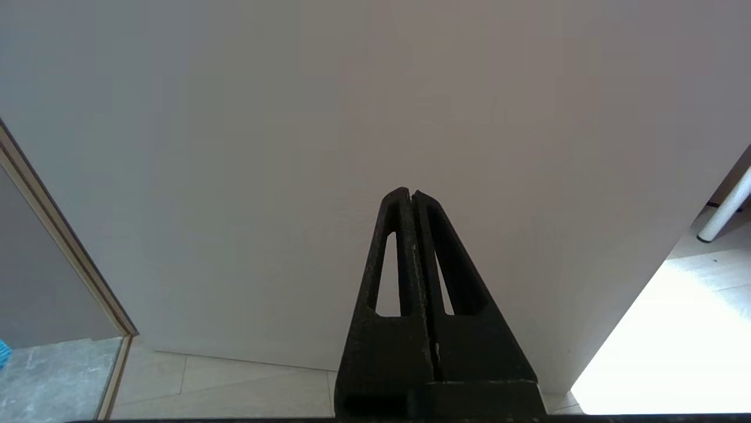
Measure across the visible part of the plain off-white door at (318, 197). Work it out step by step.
Actual span ≈ 92.1 cm
Edge pixels: (54, 197), (708, 197)
Span in the image = 708 − 54 = 654 px
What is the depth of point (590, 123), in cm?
43.3
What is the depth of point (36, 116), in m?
0.497
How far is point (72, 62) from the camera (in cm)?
44.4
